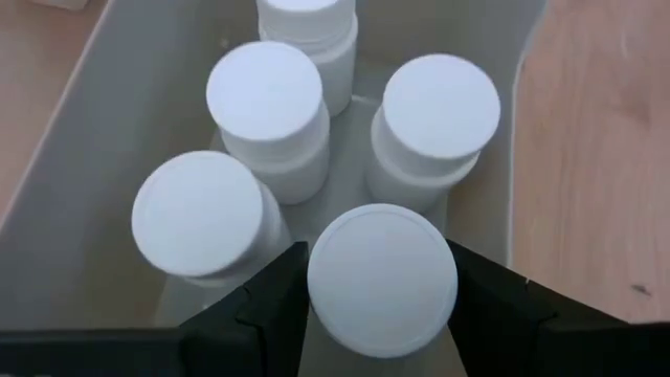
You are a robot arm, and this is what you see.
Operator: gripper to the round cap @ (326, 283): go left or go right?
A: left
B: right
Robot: A
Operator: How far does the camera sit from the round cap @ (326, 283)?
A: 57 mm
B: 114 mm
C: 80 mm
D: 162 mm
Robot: C
